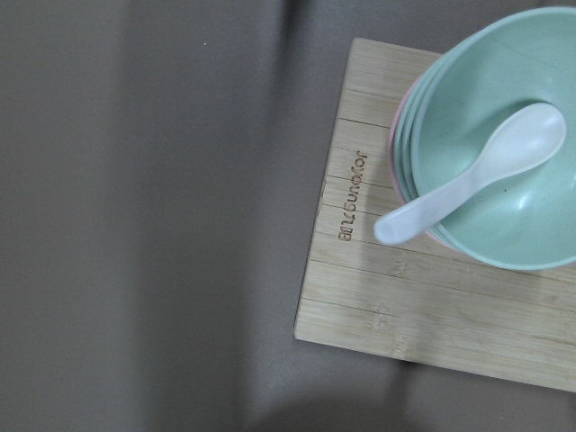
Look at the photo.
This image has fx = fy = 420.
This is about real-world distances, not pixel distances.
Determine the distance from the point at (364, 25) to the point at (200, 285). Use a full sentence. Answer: The point at (364, 25) and the point at (200, 285) sit about 9.7 in from each other.
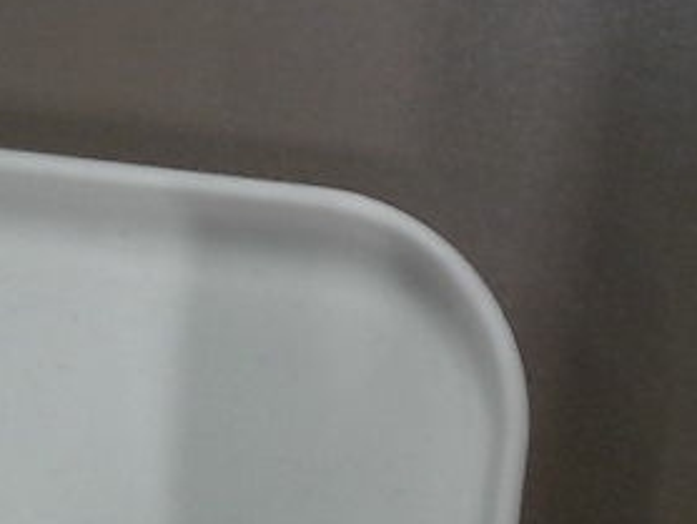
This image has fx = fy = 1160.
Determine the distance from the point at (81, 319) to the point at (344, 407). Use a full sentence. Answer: The point at (81, 319) and the point at (344, 407) sit about 1.8 in from each other.
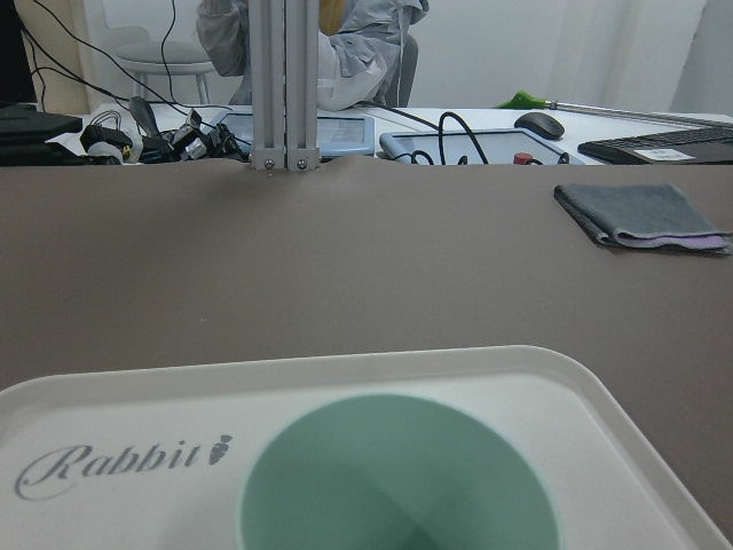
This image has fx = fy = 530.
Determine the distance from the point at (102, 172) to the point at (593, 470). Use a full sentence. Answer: The point at (102, 172) and the point at (593, 470) sit about 19.6 in from each other.
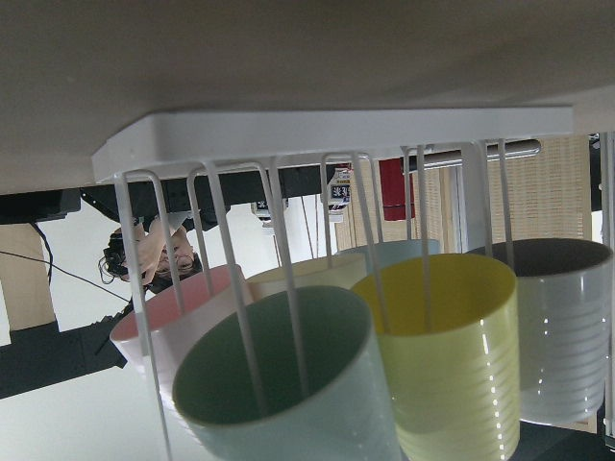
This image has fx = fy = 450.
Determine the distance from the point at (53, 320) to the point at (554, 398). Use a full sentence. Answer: The point at (53, 320) and the point at (554, 398) sit about 45.1 in from each other.
